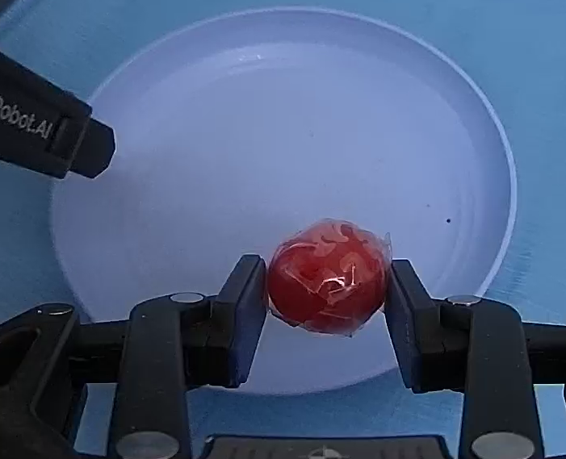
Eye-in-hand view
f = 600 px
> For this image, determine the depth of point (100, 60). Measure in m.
0.317 m
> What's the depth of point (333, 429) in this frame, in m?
0.211 m
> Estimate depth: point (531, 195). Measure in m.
0.257 m
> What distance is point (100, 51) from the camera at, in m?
0.320 m
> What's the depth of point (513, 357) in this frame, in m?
0.079 m
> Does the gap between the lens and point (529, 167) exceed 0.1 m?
Yes
